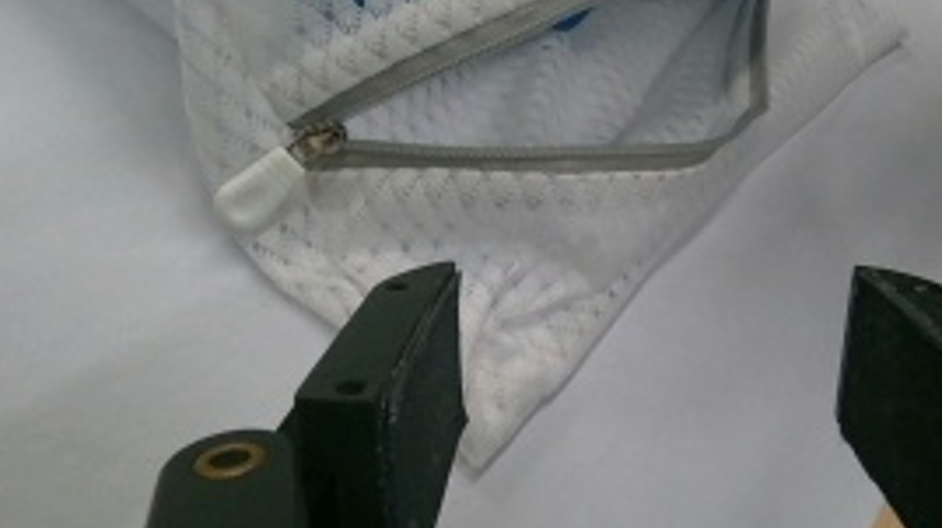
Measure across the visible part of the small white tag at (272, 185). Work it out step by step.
True size ≈ 1.8 cm
Edges: (226, 217), (299, 168)
Apparent size = √((299 − 226)² + (217 − 168)²) = 88 px
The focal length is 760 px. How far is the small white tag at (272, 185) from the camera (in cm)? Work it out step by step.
Distance from the camera = focal length × true size ÷ apparent size = 760 × 1.8 ÷ 88 = 15.5 cm
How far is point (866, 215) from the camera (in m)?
0.249
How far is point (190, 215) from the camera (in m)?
0.164
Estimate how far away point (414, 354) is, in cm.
8.1
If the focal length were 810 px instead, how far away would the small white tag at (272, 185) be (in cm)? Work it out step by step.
Distance from the camera = focal length × true size ÷ apparent size = 810 × 1.8 ÷ 88 = 16.6 cm
